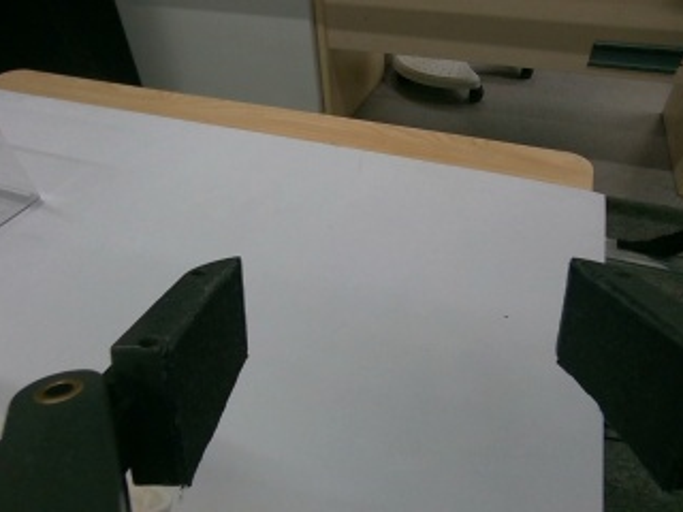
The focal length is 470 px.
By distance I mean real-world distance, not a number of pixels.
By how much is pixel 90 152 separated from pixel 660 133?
5.613 ft

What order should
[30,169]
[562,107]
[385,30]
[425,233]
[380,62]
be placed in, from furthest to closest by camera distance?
[380,62]
[562,107]
[385,30]
[30,169]
[425,233]

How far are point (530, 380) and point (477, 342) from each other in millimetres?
35

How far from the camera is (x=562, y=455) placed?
21.1 centimetres

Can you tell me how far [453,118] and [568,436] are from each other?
1.584 meters

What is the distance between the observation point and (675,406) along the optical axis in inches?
2.58

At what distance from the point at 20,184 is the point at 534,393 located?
1.332 ft

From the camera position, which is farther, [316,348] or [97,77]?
[97,77]

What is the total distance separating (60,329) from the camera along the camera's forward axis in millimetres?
292

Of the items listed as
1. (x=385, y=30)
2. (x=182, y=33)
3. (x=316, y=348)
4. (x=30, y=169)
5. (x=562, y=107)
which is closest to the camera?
(x=316, y=348)

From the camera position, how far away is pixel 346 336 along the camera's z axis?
0.893 feet

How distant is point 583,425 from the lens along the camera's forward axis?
0.221m

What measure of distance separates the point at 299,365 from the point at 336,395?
2.9cm

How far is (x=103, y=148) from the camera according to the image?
1.513 feet

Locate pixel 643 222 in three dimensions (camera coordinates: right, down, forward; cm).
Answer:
(80.1, -8.8, 118.8)

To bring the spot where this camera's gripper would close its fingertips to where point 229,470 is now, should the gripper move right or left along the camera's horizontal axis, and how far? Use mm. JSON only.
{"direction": "left", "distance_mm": 66}

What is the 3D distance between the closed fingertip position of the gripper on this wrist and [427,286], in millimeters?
189

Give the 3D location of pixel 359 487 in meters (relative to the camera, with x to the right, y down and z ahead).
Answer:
(0.008, 0.105, 0.209)

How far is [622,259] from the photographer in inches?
43.33

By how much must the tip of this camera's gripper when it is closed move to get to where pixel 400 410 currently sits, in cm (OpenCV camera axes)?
(1.6, 7.2, 12.3)

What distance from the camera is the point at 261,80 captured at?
5.046 ft

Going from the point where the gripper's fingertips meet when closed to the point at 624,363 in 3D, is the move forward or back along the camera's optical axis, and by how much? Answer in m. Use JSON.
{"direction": "back", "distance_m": 0.035}

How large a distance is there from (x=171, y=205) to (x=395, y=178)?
185 millimetres

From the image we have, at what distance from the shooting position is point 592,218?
33.5 centimetres

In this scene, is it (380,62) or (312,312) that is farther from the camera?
(380,62)

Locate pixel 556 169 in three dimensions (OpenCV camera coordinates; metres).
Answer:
(0.199, -0.080, 0.420)

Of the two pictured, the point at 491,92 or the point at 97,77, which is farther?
the point at 491,92
